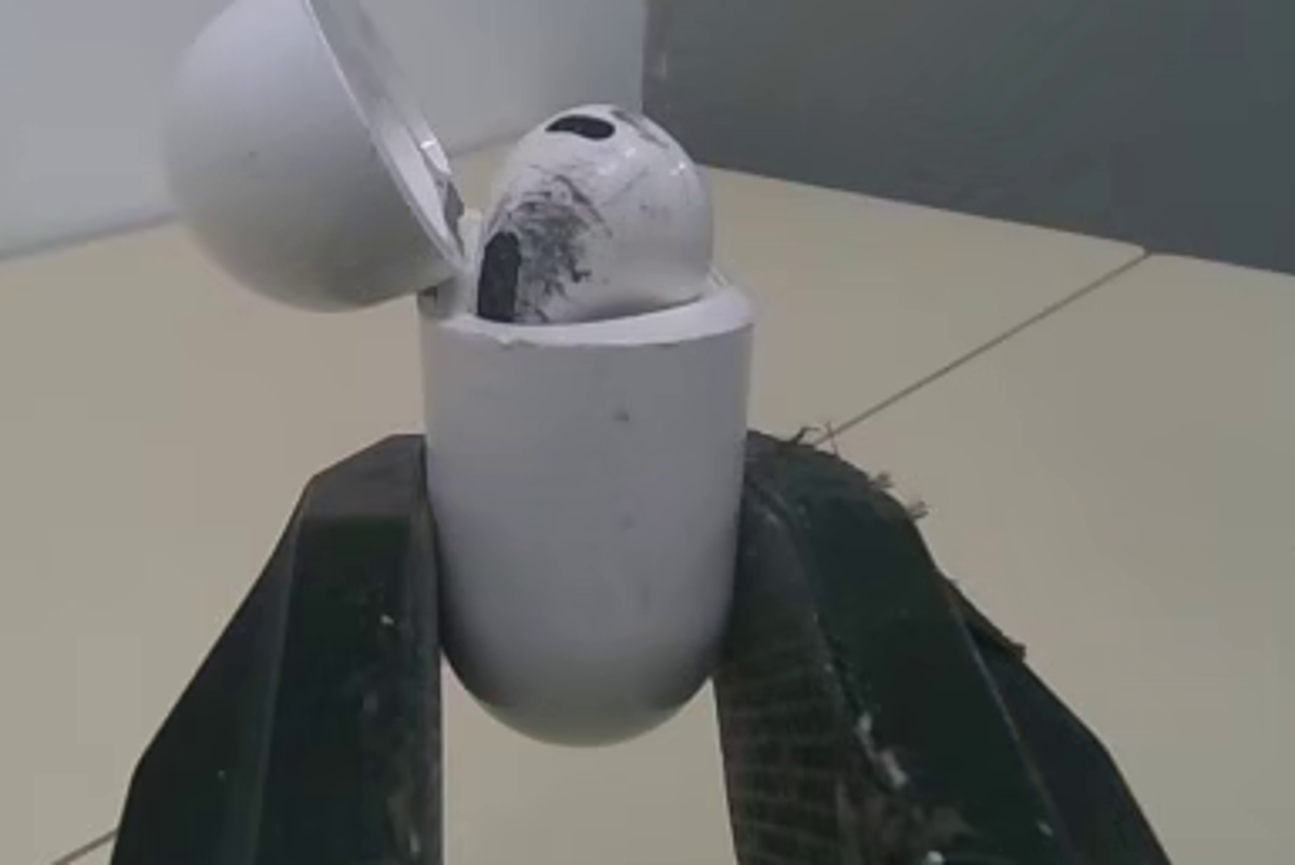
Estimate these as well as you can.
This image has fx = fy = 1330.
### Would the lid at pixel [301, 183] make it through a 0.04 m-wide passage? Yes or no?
Yes

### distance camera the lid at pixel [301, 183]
7 cm from the camera.

